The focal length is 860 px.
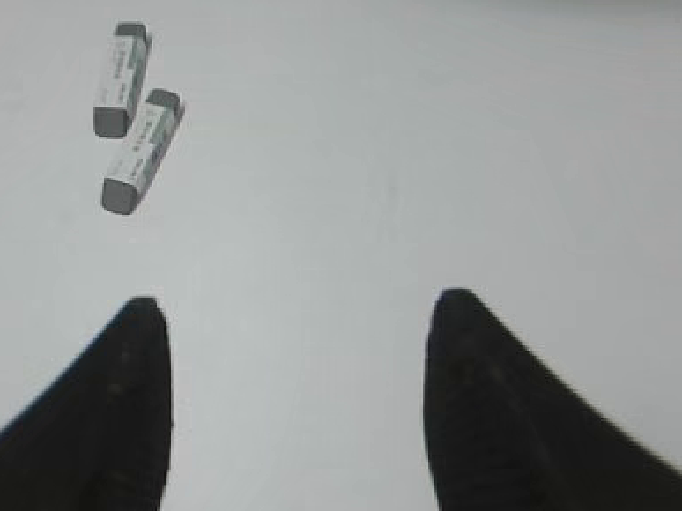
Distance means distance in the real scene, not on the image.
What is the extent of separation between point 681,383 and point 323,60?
208mm

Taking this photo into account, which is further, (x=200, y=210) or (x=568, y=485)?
(x=200, y=210)

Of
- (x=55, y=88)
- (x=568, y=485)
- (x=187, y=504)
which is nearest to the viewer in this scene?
(x=568, y=485)

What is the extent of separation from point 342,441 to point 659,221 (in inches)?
6.30

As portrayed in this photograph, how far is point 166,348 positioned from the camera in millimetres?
117

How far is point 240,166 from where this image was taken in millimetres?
383

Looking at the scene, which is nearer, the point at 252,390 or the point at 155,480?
the point at 155,480

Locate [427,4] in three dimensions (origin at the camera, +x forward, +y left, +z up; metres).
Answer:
(0.422, -0.043, 0.124)

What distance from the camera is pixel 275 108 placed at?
0.397 meters

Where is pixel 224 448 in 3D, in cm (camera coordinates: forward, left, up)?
(33.0, 4.4, -7.2)

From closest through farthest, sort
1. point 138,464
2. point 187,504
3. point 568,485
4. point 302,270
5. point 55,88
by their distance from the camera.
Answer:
1. point 568,485
2. point 138,464
3. point 187,504
4. point 302,270
5. point 55,88

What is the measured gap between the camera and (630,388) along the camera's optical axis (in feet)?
1.100

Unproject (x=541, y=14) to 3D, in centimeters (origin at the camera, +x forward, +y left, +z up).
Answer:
(41.7, -9.8, 11.7)

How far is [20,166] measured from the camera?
1.266 ft

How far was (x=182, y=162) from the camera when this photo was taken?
384 mm

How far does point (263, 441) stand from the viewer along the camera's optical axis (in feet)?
1.083

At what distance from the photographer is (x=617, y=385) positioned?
336 mm

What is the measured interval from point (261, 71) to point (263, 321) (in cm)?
12.8

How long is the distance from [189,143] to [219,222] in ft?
0.145

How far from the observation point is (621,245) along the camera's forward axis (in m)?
0.361

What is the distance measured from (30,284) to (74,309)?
2.3 cm

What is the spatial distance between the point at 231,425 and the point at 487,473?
24.9cm

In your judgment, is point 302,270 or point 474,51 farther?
point 474,51
